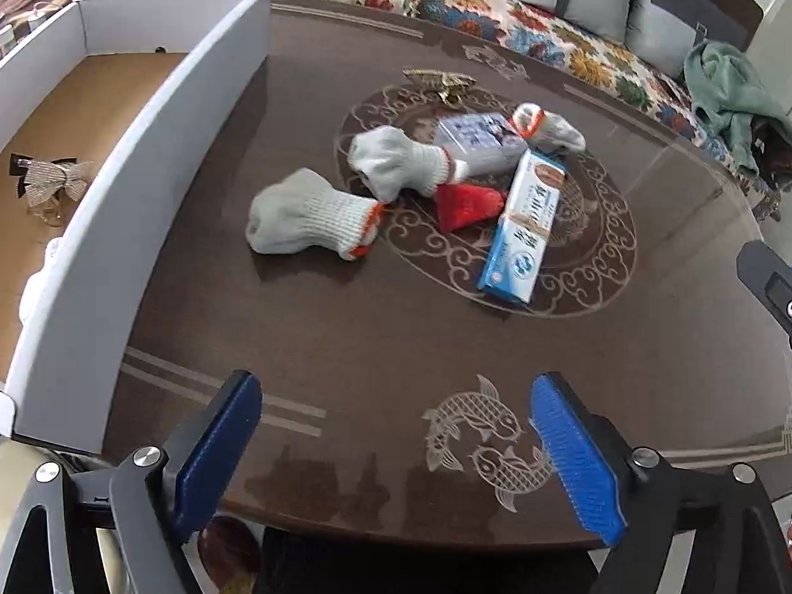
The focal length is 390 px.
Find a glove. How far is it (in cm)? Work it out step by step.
Location: (389, 161)
Edge pixels: (350, 147), (437, 186)
Apparent span = √((437 − 350)² + (186 − 147)²) = 95 px
True span ≈ 8.4 cm
Distance = focal length × true span / apparent span = 390 × 8.4 / 95 = 34.5 cm
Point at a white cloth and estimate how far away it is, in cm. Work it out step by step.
Location: (298, 212)
Edge pixels: (250, 208), (379, 218)
Apparent span = √((379 − 250)² + (218 − 208)²) = 129 px
True span ≈ 9.8 cm
Distance = focal length × true span / apparent span = 390 × 9.8 / 129 = 29.6 cm
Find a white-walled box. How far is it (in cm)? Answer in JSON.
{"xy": [90, 86], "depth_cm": 35.7}
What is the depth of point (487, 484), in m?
0.246
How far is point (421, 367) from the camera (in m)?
0.282
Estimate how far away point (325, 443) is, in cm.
24.1
